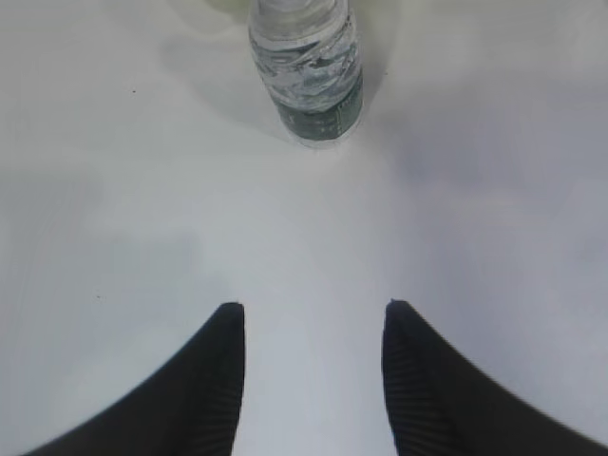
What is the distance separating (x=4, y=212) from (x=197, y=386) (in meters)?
0.369

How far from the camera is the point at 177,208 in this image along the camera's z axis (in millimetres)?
355

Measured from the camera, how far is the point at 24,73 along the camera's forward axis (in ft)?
1.295

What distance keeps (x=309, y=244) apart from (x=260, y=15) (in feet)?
0.557

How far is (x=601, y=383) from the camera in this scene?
294 millimetres

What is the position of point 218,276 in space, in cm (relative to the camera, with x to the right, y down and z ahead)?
(-6.3, 4.7, 34.1)

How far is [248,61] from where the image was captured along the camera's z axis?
36.9 cm

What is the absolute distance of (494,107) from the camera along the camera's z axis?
335 millimetres

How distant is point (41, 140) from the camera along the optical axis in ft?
1.251

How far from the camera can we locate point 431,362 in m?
0.088

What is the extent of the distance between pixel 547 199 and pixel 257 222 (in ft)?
0.658

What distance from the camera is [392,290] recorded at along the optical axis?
0.322 meters

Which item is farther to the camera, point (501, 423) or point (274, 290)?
point (274, 290)

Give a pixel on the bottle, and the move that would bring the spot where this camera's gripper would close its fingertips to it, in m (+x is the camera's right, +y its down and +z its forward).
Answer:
(307,66), offset (-0.001, -0.103, 0.107)

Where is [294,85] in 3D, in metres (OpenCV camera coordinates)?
(-0.006, -0.066, 0.243)

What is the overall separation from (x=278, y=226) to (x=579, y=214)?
20.3 centimetres

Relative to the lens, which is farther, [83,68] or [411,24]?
[83,68]
